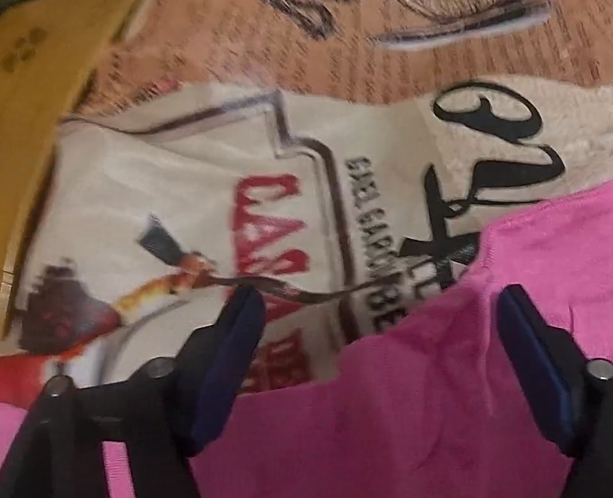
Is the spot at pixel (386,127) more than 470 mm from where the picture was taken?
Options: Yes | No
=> No
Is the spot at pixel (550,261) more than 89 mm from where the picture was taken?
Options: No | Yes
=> Yes
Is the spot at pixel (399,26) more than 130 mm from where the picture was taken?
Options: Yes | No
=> Yes
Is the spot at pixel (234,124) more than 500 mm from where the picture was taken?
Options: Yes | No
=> No
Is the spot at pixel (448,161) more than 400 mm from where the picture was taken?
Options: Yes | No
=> No
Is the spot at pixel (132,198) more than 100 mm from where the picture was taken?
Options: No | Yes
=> Yes
